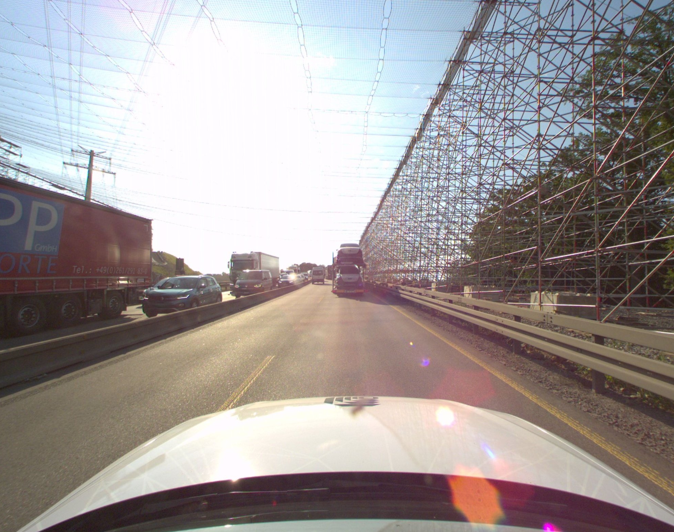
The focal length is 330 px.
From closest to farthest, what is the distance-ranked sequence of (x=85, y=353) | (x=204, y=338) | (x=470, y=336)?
(x=85, y=353), (x=470, y=336), (x=204, y=338)

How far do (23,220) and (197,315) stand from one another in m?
4.99

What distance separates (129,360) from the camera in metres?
6.13

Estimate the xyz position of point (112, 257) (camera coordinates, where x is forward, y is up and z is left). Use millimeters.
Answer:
(12332, 285, 8123)

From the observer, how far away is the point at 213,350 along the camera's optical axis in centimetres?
684

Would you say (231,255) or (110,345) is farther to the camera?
(231,255)

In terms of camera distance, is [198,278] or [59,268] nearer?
[59,268]

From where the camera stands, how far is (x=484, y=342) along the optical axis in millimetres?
7046

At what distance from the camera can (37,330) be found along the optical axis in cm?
928

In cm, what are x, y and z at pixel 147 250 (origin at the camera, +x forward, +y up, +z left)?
(1451, 66, 806)

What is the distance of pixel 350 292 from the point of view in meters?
22.7

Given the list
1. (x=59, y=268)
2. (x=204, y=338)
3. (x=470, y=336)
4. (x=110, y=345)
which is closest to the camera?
(x=110, y=345)

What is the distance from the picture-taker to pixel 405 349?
6.52 meters

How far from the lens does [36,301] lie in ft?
30.3

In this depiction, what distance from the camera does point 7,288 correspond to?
8.48 m

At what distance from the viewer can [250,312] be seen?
45.2 feet

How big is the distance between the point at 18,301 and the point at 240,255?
23.7 meters

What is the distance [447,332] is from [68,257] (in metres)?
11.3

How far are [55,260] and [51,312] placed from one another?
5.05 feet

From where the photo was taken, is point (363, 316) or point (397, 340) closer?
point (397, 340)

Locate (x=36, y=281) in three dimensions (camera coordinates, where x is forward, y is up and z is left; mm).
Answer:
(9225, -428, 8071)

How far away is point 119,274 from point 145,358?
7980mm

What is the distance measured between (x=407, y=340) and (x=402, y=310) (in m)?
6.47
